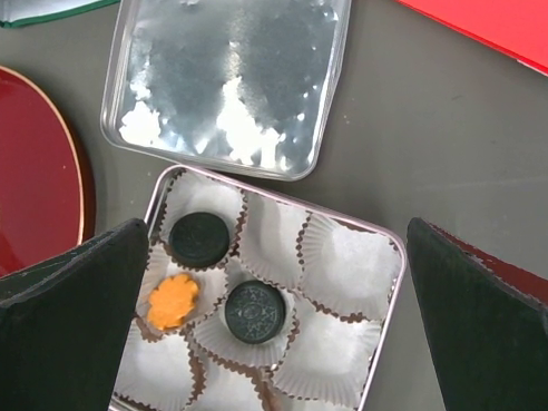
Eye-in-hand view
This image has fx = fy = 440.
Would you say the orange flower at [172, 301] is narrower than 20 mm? no
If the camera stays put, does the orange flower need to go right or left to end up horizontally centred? right
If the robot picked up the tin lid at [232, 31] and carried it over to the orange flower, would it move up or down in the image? down
